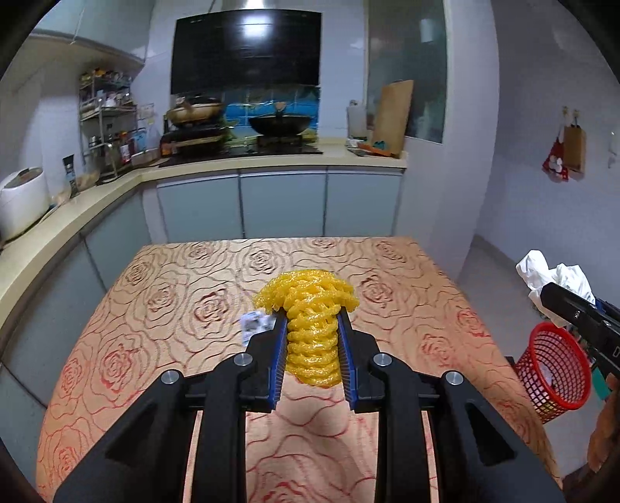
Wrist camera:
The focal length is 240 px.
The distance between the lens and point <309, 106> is 1.25 metres.
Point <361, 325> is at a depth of 0.31 metres.
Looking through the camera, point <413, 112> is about 0.86 metres away.
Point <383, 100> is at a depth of 1.03 metres.
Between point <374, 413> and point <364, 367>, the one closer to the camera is point <364, 367>.
